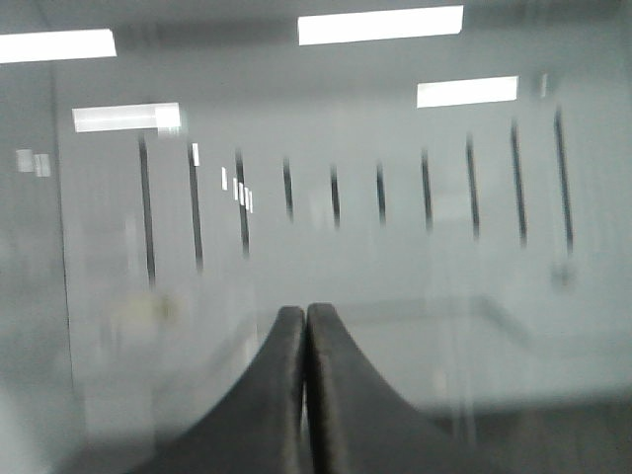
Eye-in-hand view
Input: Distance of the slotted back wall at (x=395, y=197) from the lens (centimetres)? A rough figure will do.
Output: Roughly 113 cm.
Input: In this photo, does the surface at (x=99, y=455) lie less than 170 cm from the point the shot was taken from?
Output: Yes.
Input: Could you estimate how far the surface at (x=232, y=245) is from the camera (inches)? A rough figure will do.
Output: Roughly 43 in.
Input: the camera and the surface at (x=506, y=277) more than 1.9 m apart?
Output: No.
